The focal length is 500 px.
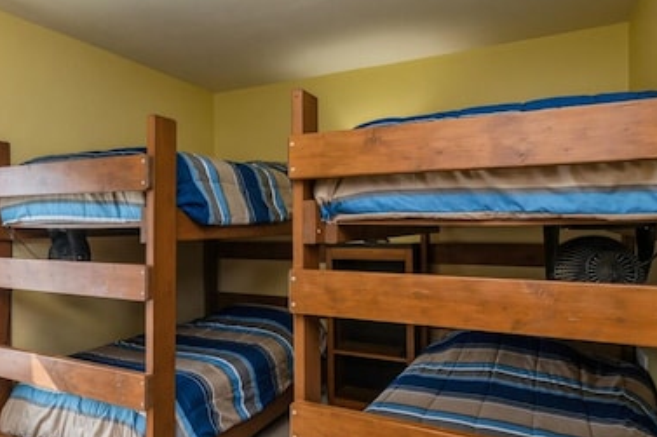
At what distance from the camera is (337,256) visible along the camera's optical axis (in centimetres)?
344

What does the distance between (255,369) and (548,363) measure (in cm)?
143

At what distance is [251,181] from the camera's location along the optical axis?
2.55 m

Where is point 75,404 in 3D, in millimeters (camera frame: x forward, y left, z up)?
(2098, 1131, -835)

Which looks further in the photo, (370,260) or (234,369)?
(370,260)

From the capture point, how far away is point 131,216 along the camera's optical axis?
193 centimetres

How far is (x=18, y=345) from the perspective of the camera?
244 cm

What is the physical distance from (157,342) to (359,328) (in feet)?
6.59

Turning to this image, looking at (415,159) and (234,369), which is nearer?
(415,159)

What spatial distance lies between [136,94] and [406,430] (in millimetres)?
2869

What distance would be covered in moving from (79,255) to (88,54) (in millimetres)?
1386

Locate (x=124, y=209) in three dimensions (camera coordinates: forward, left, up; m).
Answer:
(1.95, 0.84, 0.04)

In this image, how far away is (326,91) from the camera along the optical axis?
12.8ft

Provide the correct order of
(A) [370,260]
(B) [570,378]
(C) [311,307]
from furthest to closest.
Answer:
1. (A) [370,260]
2. (B) [570,378]
3. (C) [311,307]

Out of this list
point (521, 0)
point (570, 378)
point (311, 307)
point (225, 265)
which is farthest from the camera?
point (225, 265)

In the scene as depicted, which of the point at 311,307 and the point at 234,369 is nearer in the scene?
the point at 311,307

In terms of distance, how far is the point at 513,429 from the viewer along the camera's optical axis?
67.3 inches

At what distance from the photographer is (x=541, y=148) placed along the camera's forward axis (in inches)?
51.3

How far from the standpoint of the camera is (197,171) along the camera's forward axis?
2.13 metres

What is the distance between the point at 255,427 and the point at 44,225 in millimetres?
1580

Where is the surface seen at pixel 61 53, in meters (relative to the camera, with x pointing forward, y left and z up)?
(2.75, 1.58, 0.98)

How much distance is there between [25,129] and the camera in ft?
8.20

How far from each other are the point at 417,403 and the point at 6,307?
6.59ft
